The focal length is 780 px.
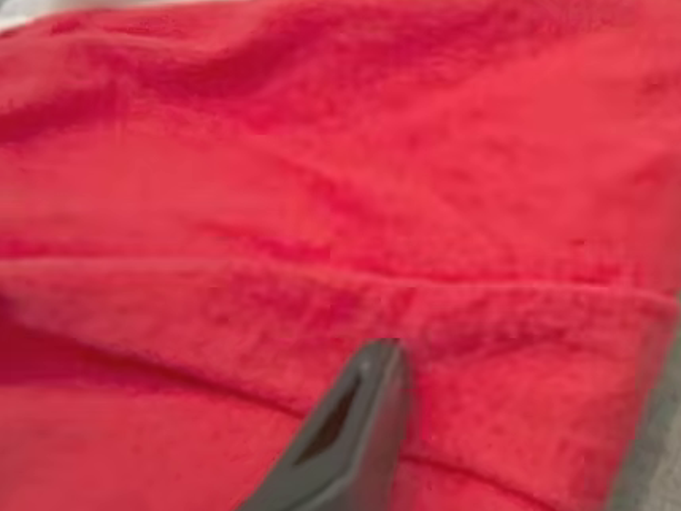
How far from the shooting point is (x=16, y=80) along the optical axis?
14.6 cm

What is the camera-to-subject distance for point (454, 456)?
96 millimetres

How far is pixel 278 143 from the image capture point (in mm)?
136

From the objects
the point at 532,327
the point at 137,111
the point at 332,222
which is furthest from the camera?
the point at 137,111

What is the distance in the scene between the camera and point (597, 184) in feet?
0.358

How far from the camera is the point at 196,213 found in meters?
0.127

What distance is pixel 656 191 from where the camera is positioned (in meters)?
0.106

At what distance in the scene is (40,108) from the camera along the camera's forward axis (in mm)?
143

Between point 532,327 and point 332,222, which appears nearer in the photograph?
point 532,327

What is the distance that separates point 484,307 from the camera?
10.4 cm

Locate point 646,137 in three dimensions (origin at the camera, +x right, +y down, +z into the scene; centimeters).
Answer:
(4.4, -1.8, 11.0)

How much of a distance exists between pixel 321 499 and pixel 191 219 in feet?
0.190

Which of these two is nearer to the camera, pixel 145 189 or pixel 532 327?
pixel 532 327

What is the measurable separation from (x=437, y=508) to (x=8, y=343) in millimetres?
67

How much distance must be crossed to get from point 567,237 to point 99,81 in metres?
0.084

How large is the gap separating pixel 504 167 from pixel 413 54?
2.7 centimetres

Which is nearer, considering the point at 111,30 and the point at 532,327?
the point at 532,327

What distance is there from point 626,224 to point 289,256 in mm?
50

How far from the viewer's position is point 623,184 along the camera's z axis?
10.7cm

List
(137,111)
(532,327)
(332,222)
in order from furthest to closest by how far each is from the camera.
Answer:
(137,111) → (332,222) → (532,327)

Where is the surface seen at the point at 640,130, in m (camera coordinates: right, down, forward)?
(0.044, -0.019, 0.111)

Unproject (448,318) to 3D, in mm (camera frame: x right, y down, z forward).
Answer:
(14, 8, 106)
